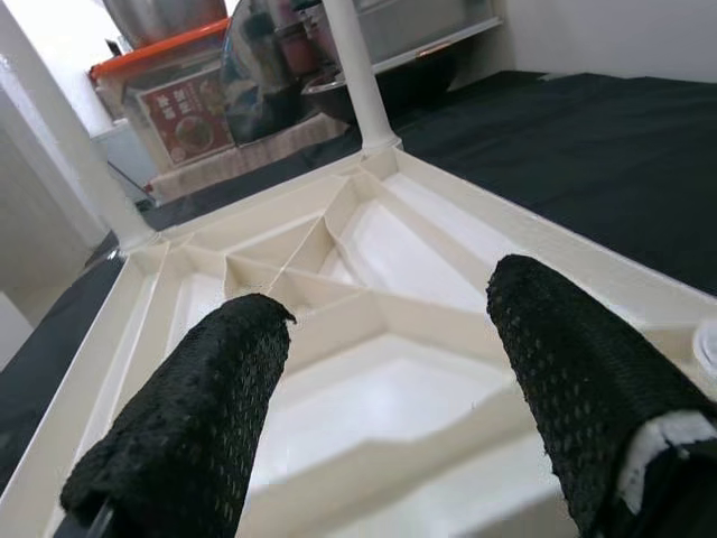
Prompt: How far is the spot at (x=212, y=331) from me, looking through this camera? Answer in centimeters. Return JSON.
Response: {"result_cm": 8.0}

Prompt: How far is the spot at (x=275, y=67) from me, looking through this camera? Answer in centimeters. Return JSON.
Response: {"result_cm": 115.0}

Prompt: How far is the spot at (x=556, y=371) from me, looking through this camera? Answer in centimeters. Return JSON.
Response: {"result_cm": 7.7}

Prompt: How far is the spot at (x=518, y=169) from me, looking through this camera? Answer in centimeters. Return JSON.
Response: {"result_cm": 47.7}

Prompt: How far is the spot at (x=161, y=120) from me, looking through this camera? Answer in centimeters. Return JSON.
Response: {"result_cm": 110.8}

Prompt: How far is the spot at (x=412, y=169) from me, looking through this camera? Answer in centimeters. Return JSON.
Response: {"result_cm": 51.5}

